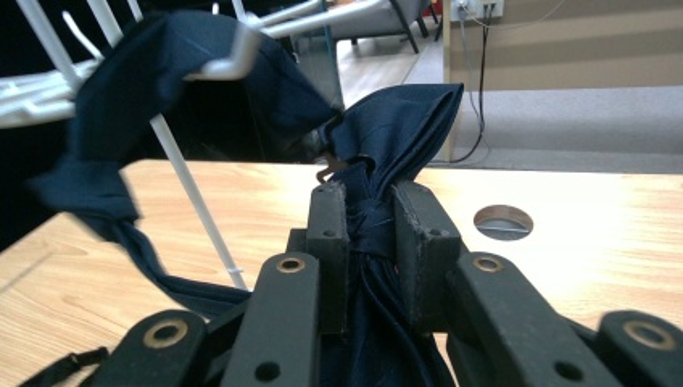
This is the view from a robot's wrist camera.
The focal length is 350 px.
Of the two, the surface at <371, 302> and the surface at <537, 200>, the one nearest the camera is the surface at <371, 302>.
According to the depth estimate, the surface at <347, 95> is 8.0 feet from the camera.
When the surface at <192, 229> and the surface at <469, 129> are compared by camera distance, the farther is the surface at <469, 129>.
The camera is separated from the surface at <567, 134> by 5.1 feet.
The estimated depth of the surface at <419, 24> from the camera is 10.6 feet.
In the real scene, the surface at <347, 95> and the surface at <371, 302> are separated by 8.1 feet, point to point.
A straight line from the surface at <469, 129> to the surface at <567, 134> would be 1.4 feet long.
